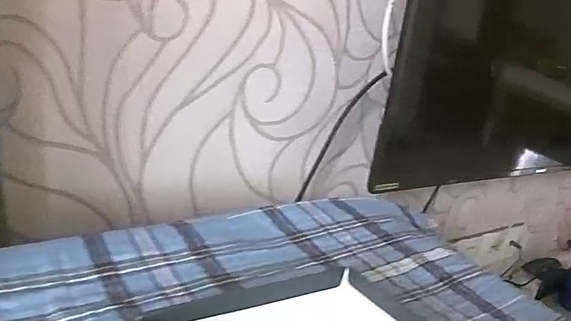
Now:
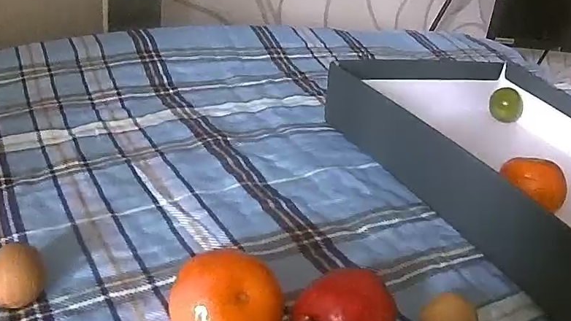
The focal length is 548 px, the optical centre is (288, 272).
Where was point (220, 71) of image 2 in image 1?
[44, 303]
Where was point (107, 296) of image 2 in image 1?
out of view
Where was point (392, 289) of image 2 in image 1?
out of view
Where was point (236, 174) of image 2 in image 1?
out of view
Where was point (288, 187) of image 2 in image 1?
out of view
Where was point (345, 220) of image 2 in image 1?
out of view
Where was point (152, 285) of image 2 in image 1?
out of view
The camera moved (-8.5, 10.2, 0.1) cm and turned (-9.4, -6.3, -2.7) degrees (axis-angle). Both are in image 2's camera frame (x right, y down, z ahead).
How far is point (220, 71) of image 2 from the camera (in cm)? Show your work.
Same point in image 1: (44, 303)
Lens distortion: too large to triangulate
Estimated depth ≈ 38.3 cm
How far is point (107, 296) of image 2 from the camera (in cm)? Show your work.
Same point in image 1: out of view, so can't triangulate
Estimated depth ≈ 20.5 cm
